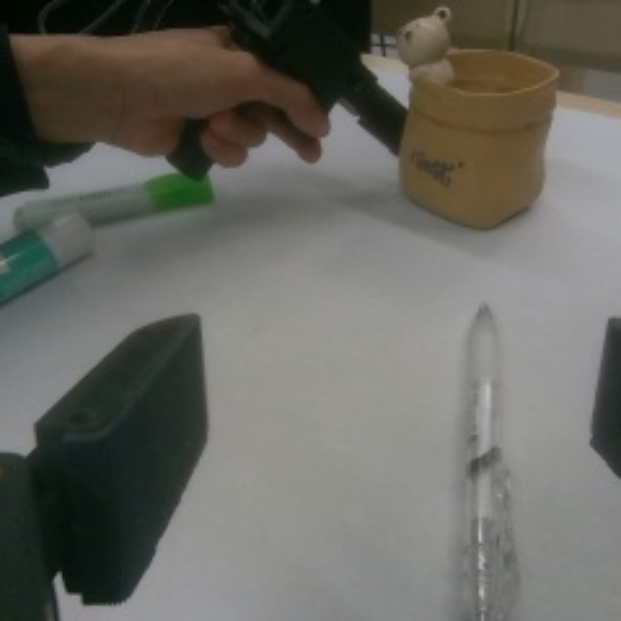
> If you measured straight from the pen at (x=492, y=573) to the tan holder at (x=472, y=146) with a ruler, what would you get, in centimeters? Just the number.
20.7
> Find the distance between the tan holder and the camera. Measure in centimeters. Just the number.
29.3
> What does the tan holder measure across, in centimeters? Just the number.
7.6
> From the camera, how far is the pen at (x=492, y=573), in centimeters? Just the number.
16.8
